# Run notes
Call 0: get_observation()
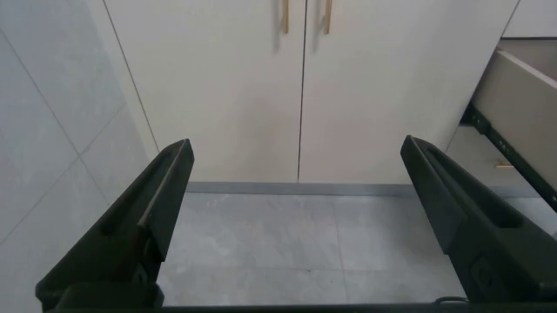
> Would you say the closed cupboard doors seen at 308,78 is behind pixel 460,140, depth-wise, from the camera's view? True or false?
false
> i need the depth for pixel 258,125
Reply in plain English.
In this image, the depth of pixel 258,125 is roughly 76.4 cm.
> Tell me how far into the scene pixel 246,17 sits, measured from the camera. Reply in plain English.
In camera coordinates, pixel 246,17 has a depth of 58.2 cm.
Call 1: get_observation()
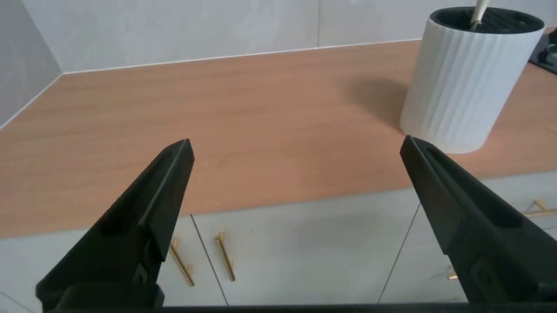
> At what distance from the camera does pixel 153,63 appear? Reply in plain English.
The camera's distance to pixel 153,63 comes out to 85.5 cm.
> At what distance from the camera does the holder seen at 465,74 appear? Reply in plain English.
Measured from the camera, the holder seen at 465,74 is 39.8 cm away.
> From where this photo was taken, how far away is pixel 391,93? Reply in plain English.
The distance between the lens and pixel 391,93 is 64.6 cm.
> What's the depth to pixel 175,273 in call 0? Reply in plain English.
Pixel 175,273 in call 0 appears at a camera distance of 80.7 cm.
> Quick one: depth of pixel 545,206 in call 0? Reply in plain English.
The picture puts pixel 545,206 in call 0 at a depth of 94.1 cm.
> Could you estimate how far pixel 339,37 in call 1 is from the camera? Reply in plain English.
Looking through the camera, pixel 339,37 in call 1 is about 88.3 cm away.
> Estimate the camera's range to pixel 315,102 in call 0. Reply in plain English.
From where the picture was taken, pixel 315,102 in call 0 is about 71.6 cm away.
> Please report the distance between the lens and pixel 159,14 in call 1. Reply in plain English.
Judging by eye, pixel 159,14 in call 1 is 77.1 cm from the camera.
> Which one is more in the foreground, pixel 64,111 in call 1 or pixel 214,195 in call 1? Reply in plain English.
In the depth comparison of pixel 64,111 in call 1 and pixel 214,195 in call 1, the closer one is pixel 214,195 in call 1.
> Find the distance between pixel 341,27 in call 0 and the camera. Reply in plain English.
Pixel 341,27 in call 0 appears at a camera distance of 59.2 cm.
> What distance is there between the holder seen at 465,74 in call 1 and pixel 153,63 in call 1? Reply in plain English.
In the real scene, the holder seen at 465,74 in call 1 and pixel 153,63 in call 1 are separated by 80.9 cm, point to point.
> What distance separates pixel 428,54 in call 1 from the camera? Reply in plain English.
Pixel 428,54 in call 1 has a depth from the camera of 42.5 cm.
